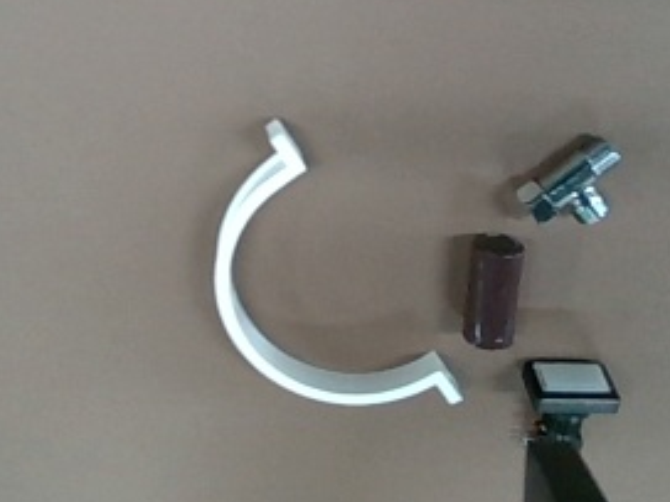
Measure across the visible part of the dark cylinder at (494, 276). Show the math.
True span ≈ 6.6 cm
Endpoints: (486, 348), (499, 233)
Span in the image = √((499 − 486)² + (348 − 233)²) = 116 px
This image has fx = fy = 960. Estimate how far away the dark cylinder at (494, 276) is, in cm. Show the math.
Distance = focal length × true span / span in the image = 960 × 6.6 / 116 = 54.6 cm
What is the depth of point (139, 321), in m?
0.560
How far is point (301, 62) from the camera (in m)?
0.517
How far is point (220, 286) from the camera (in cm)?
53.2
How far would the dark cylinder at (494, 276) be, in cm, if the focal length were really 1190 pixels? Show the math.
Distance = focal length × true span / span in the image = 1190 × 6.6 / 116 = 67.7 cm
